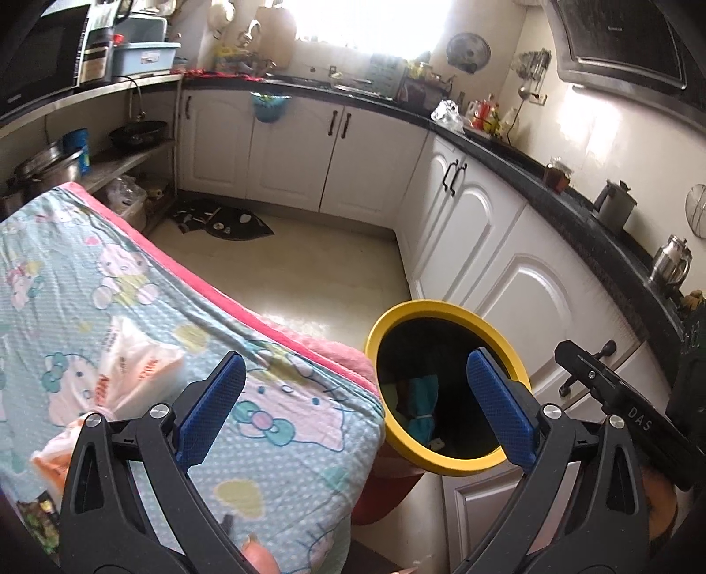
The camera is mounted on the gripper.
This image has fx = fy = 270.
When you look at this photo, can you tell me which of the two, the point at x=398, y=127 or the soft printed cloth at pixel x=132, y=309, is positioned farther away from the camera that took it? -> It would be the point at x=398, y=127.
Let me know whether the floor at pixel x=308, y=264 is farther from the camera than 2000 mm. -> Nope.
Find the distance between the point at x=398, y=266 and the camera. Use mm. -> Approximately 1393 mm.
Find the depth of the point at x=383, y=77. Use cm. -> 134.3 cm or so.
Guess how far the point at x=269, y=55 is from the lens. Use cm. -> It's roughly 117.9 cm from the lens.
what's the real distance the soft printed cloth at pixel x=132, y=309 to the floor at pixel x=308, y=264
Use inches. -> ~40.7 in
